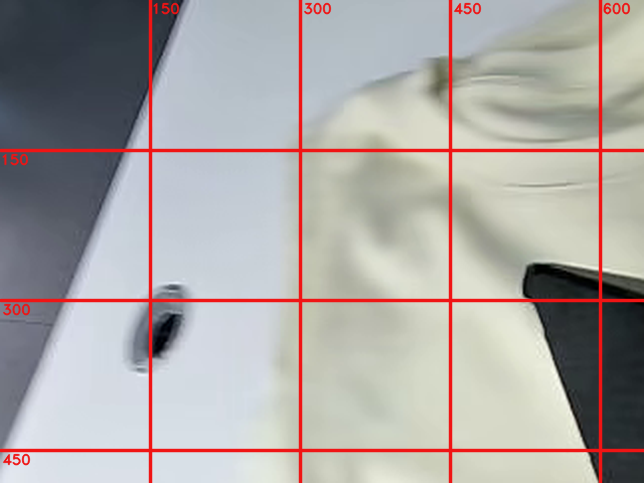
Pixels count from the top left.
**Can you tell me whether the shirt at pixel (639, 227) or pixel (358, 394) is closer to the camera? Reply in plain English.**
The shirt at pixel (639, 227) is the nearer one.

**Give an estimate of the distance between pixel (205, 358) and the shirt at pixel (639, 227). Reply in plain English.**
The distance is about 0.237 m.

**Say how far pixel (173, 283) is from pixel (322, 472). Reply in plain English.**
Around 0.209 m.

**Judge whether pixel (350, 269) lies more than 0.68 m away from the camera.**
No

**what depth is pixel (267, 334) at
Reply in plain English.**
It's roughly 0.325 m from the lens.

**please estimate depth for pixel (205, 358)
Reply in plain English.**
Depth: 0.352 m.

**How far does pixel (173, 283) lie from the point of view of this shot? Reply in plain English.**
Somewhere near 0.419 m.

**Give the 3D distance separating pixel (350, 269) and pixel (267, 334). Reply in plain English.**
Around 0.061 m, point to point.

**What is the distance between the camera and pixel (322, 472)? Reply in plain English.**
0.254 m.

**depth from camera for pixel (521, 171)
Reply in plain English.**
It's roughly 0.260 m from the lens.

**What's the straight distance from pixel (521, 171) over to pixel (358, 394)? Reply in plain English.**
I get 0.117 m.

